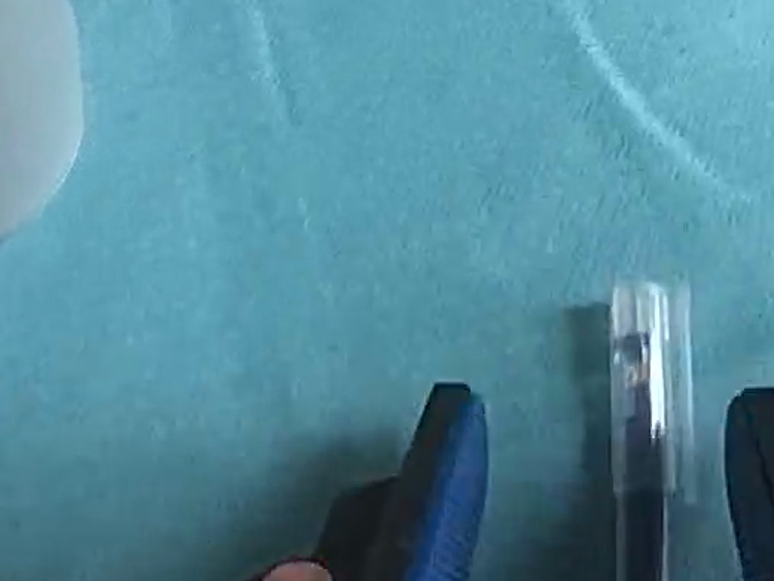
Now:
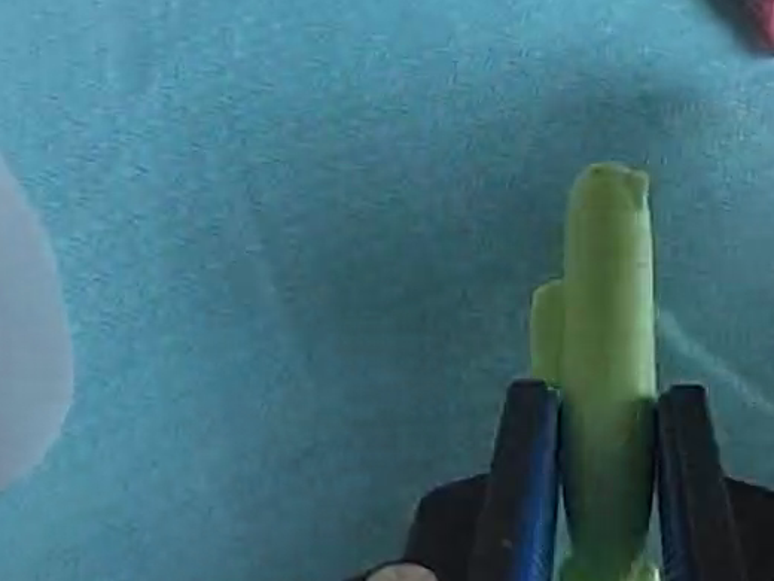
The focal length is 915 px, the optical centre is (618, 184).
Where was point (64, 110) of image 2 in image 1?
out of view
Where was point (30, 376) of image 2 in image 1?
[40, 126]
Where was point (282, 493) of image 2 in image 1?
[255, 234]
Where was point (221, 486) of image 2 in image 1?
[202, 227]
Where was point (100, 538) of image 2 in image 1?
[92, 275]
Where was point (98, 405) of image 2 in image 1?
[104, 156]
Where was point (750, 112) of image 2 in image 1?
out of view
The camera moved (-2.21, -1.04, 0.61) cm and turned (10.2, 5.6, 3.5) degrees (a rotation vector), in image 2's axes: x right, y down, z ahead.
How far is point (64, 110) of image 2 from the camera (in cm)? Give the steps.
Same point in image 1: out of view, so can't triangulate
Depth ≈ 17.0 cm
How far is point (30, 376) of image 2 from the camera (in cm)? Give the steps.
Same point in image 1: (40, 126)
Lens distortion: too large to triangulate
Depth ≈ 12.3 cm
